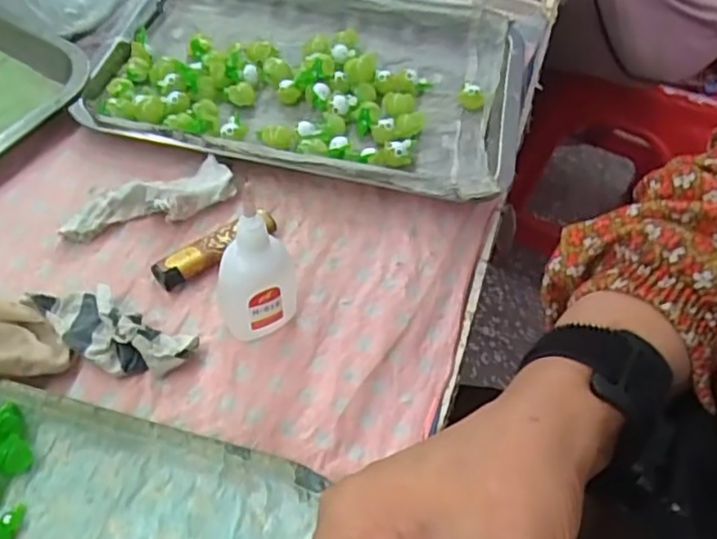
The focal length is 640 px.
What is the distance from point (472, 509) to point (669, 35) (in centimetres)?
85.1

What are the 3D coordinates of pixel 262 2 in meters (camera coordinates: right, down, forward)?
(-0.079, -0.219, 0.537)

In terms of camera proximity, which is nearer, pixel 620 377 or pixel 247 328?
pixel 620 377

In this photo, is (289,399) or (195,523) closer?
(195,523)

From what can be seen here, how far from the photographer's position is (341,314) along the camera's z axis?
38.7cm

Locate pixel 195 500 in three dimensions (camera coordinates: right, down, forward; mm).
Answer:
(-79, 111, 303)

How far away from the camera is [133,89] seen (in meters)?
0.452

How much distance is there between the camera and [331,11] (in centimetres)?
53.4

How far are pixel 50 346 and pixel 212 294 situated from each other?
9.5 centimetres

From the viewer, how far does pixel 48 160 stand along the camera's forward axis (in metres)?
0.429

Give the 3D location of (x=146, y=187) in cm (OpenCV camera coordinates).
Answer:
(-13.2, -5.0, 39.8)

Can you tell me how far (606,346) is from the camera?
255mm

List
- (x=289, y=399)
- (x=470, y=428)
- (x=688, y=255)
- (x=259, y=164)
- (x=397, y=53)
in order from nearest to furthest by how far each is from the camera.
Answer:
(x=470, y=428) → (x=688, y=255) → (x=289, y=399) → (x=259, y=164) → (x=397, y=53)

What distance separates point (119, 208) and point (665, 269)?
1.019 ft

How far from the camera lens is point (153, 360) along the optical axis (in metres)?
0.338

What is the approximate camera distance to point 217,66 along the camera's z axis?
1.568 feet

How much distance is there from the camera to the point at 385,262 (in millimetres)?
412

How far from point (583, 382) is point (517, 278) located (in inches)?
42.69

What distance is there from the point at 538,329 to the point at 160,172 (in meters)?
0.961

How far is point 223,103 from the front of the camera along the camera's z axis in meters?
0.479

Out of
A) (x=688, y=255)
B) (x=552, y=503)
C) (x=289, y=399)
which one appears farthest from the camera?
(x=289, y=399)

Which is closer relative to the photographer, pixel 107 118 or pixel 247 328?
pixel 247 328

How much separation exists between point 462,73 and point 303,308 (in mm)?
253
